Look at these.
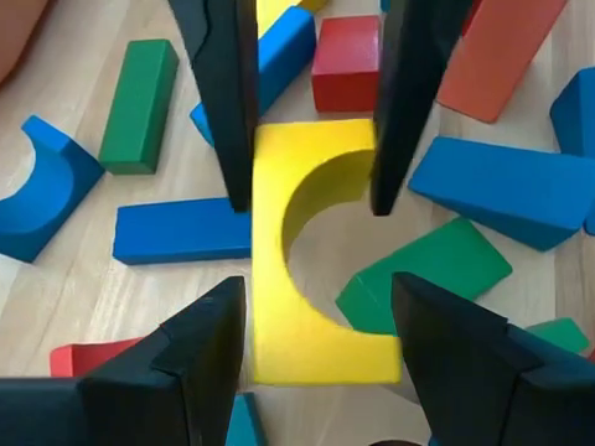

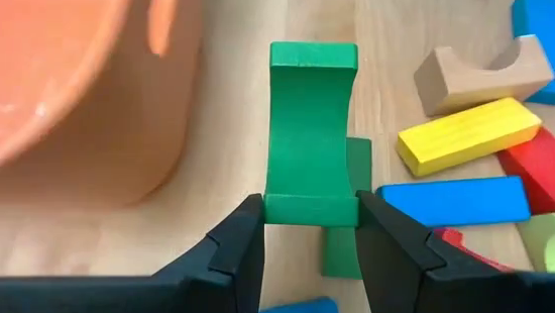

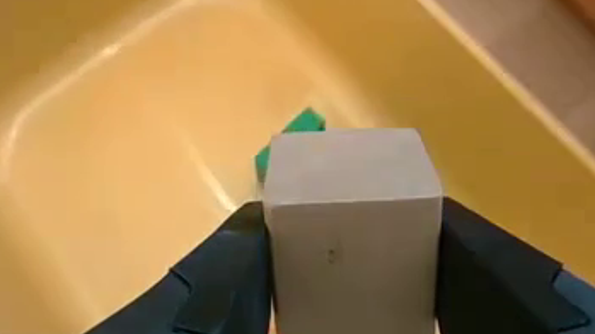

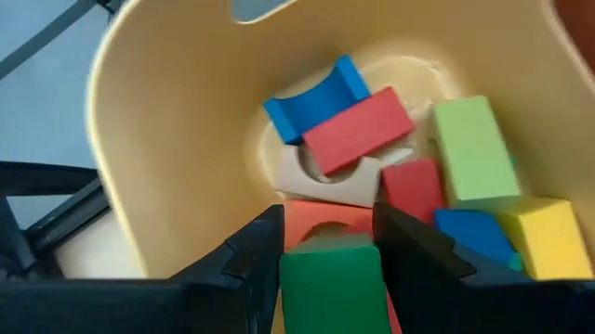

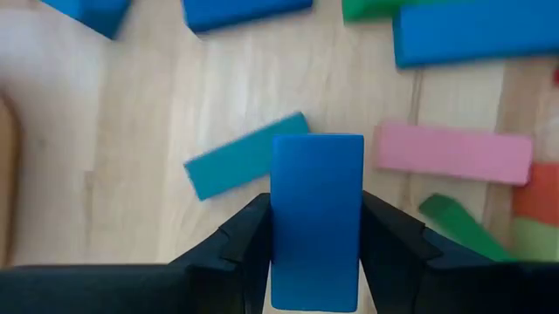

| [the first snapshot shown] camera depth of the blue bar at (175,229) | 170 mm. |
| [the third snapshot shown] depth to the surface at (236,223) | 94 mm. |
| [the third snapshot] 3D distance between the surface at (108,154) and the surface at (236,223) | 156 mm. |
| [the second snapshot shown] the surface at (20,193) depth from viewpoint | 94 mm. |
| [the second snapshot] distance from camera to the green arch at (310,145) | 113 mm. |
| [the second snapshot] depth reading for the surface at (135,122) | 111 mm. |
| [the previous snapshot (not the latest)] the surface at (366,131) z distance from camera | 173 mm. |
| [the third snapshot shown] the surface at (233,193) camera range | 231 mm. |
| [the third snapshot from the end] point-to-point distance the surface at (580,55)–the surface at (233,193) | 174 mm. |
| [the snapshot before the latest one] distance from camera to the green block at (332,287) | 80 mm. |
